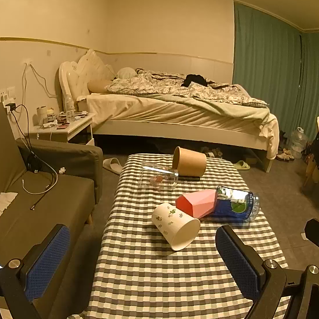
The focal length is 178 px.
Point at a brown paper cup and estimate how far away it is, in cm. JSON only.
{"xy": [189, 161], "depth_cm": 49.1}
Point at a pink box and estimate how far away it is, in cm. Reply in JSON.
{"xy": [197, 203], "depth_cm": 35.2}
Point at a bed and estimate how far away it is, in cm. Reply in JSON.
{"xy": [178, 111], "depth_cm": 142.1}
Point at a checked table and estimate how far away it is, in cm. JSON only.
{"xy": [163, 290], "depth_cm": 24.8}
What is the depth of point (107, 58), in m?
2.39
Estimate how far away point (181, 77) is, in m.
2.05
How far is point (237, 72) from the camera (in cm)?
233.5
